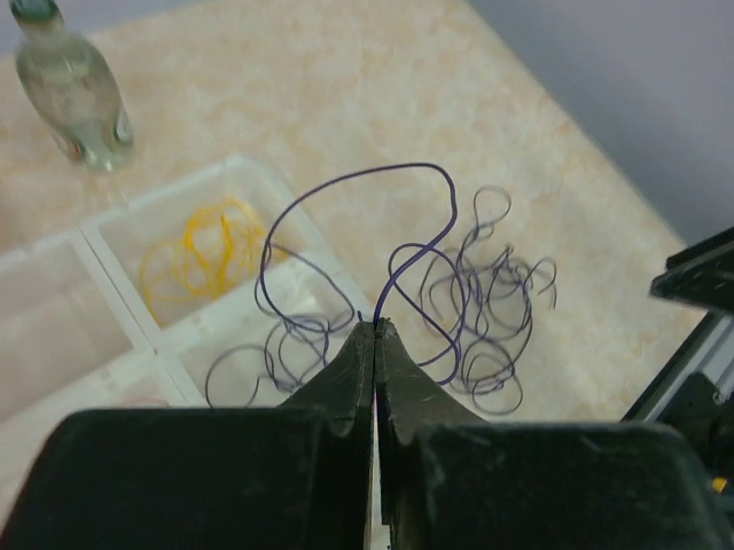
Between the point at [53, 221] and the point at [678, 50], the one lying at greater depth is the point at [678, 50].
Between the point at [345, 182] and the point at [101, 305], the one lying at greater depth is the point at [345, 182].
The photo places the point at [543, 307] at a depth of 52.7 cm.
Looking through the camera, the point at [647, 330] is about 55.6 cm away.
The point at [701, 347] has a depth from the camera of 56.8 cm.
